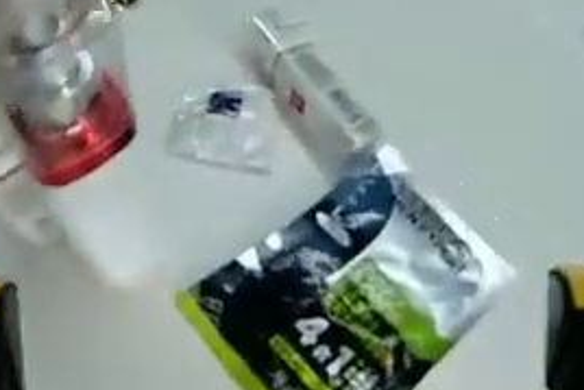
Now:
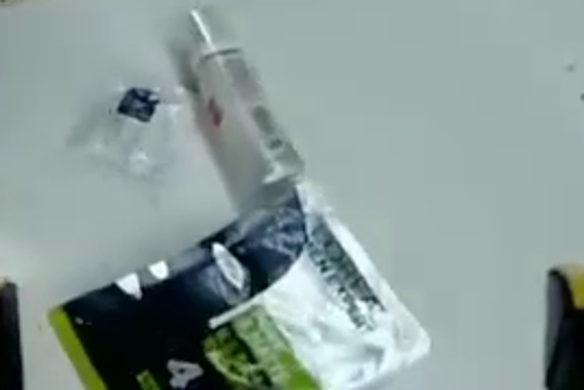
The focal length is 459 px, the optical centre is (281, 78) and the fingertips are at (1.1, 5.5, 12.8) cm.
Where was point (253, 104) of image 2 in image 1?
[329, 89]
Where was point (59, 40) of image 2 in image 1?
[136, 59]
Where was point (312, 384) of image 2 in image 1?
[422, 321]
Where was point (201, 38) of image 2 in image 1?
[268, 40]
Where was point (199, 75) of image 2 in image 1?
[274, 71]
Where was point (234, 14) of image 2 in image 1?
[289, 15]
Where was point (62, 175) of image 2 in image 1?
[166, 173]
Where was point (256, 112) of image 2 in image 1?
[333, 94]
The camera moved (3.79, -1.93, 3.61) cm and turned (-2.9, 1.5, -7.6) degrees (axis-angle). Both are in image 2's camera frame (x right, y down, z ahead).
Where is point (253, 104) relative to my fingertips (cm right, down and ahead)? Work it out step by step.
In image 1: (329, 89)
Lens distortion: small
Without the rotation = (329, 89) rotated by (2.9, -1.5, 7.6) degrees = (317, 71)
Disparity in x = 317 - 253 = 64 px
Pixels from centre = 317 - 281 = 36 px
Depth = (focal length * move right - pixels from centre * move ahead) / disparity = (459 * 3.79 - 36 * 3.61) / 64 = (1739.61 - 129.96) / 64 = 1609.65 / 64 = 25.2 cm
Right of the camera = (x - centre x) * depth / focal length = (253 - 281) * 25.2 / 459 = -1.5 cm
Down from the camera = (y - centre y) * depth / focal length = (104 - 78) * 25.2 / 459 = 1.4 cm
Offset = (right, down, depth) - fingertips = (-1.5, 1.4, 25.2) - (1.1, 5.5, 12.8) = (-2.6, -4.1, 12.4) cm
Is that point where the fingertips would close? no
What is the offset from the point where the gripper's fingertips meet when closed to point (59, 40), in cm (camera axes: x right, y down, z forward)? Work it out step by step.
In image 1: (136, 59)
Lens distortion: too large to triangulate
Depth ~ 27.6 cm
Right of the camera ~ -14.5 cm
Down from the camera ~ -2.5 cm
Offset = (right, down, depth) - fingertips = (-14.5, -2.5, 27.6) - (1.1, 5.5, 12.8) = (-15.6, -8.0, 14.8) cm
Is that point where the fingertips would close? no
